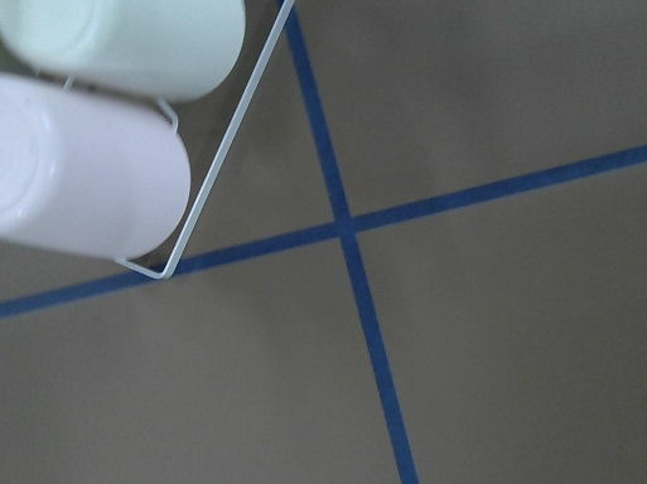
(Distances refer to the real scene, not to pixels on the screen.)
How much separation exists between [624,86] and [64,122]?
0.311 meters

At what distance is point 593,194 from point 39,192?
11.67 inches

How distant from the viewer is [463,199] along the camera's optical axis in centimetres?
35.3

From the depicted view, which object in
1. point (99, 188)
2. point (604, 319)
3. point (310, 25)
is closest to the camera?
point (99, 188)

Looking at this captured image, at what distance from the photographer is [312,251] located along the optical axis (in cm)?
35.5

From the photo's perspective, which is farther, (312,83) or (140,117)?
(312,83)

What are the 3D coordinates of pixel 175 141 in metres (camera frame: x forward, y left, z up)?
(0.266, 0.066, 0.045)

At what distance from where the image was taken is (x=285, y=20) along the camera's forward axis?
36.8 centimetres

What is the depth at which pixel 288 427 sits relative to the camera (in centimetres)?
34.6

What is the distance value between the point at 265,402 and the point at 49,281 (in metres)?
0.155

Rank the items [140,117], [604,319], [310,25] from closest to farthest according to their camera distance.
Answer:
1. [140,117]
2. [604,319]
3. [310,25]

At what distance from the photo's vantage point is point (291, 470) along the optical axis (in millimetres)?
344

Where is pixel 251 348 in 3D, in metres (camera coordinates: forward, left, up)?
(0.352, 0.044, -0.065)

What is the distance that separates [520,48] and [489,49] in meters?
0.018

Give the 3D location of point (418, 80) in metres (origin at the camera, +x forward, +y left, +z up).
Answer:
(0.361, -0.057, 0.098)

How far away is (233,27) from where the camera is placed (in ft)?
0.903

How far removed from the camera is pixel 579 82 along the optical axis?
1.167 feet

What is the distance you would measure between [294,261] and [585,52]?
214mm

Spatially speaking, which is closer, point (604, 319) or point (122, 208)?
point (122, 208)

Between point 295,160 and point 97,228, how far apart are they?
0.512 feet

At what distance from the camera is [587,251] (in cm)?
34.6

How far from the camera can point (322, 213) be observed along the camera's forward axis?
35.7 centimetres
